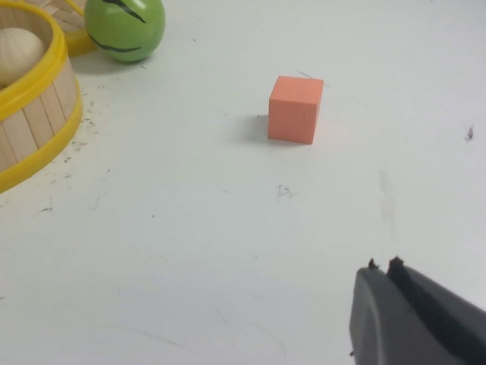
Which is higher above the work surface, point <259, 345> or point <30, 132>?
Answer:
point <30, 132>
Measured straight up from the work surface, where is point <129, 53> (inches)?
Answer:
approx. 0.7 inches
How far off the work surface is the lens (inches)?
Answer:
approx. 8.8 inches
